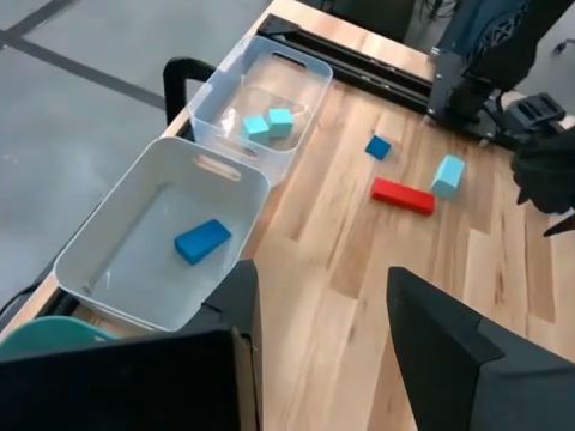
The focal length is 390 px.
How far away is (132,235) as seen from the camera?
451 mm

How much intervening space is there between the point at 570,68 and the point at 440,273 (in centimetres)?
281.6

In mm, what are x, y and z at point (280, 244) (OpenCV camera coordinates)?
(-7, 36, 480)

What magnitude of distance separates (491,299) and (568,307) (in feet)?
0.393

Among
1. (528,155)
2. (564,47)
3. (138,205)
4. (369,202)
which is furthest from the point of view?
(564,47)

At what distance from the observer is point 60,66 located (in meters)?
1.733

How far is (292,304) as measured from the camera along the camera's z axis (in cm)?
44.1

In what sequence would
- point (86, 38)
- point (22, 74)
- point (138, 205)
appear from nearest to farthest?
point (138, 205)
point (22, 74)
point (86, 38)

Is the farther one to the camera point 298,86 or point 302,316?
point 298,86

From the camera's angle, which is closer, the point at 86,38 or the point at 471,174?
the point at 471,174

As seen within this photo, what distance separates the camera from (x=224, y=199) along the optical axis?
483 millimetres

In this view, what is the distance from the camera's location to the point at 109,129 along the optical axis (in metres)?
1.586

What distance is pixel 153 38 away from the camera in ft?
6.324

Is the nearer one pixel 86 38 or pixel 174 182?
pixel 174 182

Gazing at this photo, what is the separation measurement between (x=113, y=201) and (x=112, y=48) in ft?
5.737

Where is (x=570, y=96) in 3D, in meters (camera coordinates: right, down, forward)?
(1.767, -0.746, 2.265)

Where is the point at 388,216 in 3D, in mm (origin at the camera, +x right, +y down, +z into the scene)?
(141, 1, 529)

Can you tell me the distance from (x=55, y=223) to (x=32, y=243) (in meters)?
0.090

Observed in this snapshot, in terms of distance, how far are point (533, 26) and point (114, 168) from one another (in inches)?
54.84

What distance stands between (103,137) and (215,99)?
1190mm

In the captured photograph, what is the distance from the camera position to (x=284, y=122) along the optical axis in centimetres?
54.9

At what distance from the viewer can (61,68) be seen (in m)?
1.730

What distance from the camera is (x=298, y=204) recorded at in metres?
0.516
